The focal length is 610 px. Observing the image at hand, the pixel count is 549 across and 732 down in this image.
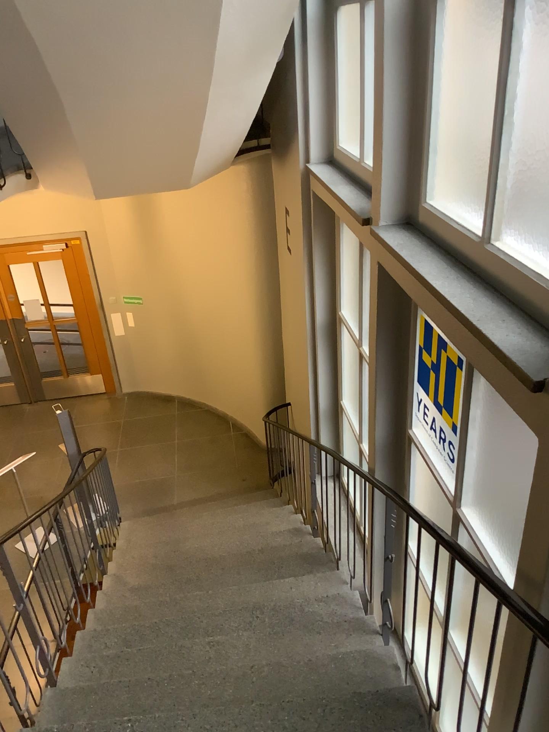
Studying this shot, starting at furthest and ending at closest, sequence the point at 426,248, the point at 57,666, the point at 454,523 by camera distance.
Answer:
the point at 57,666
the point at 454,523
the point at 426,248

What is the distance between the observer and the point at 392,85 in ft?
8.57

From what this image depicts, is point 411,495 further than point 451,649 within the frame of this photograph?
Yes

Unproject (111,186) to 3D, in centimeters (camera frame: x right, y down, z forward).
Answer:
(-122, -130, 457)

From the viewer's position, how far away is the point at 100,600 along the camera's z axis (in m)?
3.82

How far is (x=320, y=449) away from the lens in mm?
4395

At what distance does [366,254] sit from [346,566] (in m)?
1.89

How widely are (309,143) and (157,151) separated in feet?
3.75

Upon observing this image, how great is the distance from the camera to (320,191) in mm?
4188

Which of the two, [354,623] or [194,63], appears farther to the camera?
[354,623]

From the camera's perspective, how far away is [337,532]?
404cm

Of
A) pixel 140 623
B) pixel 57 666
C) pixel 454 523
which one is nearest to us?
pixel 454 523

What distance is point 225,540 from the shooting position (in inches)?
190

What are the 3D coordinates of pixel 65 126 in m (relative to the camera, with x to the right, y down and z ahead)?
(-1.16, -1.29, 3.38)

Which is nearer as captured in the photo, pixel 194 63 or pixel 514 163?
pixel 514 163

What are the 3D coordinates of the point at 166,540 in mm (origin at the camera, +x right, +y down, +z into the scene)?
(-871, 1480, 4918)

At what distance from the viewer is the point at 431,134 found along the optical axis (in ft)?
8.47

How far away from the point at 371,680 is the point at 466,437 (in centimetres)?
110

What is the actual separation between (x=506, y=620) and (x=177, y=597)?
92.5 inches

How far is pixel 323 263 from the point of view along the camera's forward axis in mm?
4742

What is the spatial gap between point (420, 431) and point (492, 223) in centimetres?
125

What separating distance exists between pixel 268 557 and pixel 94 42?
337 cm

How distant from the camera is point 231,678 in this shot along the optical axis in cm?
272
